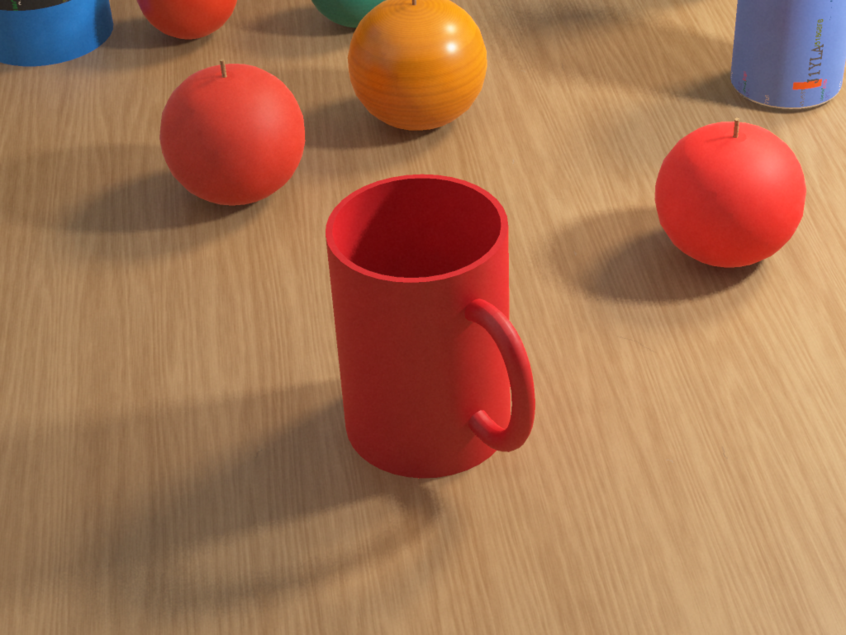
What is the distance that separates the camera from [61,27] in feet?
3.242

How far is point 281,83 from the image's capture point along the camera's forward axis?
0.849 meters

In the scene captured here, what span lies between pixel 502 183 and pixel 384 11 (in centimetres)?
11.9

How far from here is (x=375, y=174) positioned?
0.887 meters

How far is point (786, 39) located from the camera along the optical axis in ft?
2.905

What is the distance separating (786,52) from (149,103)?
384 millimetres

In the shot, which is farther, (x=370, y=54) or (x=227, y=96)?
(x=370, y=54)

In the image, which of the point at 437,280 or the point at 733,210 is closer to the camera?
the point at 437,280

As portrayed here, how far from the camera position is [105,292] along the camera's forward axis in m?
0.813

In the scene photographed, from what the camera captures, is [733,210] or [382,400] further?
[733,210]

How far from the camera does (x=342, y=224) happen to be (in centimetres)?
67.3

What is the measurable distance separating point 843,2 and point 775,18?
39 mm

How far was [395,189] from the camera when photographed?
0.686 m

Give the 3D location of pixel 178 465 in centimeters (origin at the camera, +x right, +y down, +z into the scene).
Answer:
(-11.2, 6.8, 71.1)

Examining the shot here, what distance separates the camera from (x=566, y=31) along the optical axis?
3.296ft

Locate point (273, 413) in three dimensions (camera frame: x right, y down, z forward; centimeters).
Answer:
(-7.1, 4.6, 73.5)

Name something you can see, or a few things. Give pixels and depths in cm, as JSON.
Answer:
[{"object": "mug", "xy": [426, 328], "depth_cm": 64.2}]

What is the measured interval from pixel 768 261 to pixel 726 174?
71mm
